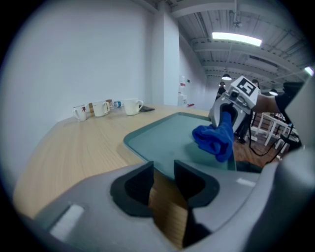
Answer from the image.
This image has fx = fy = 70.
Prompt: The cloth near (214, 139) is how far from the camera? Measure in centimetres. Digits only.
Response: 12.3

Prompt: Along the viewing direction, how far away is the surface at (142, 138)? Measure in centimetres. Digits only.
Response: 19.9

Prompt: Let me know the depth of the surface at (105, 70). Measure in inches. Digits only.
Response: 23.1

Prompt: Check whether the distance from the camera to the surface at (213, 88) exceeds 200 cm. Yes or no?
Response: yes

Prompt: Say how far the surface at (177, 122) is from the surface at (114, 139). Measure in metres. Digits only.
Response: 0.243

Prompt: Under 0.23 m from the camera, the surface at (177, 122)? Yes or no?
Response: no

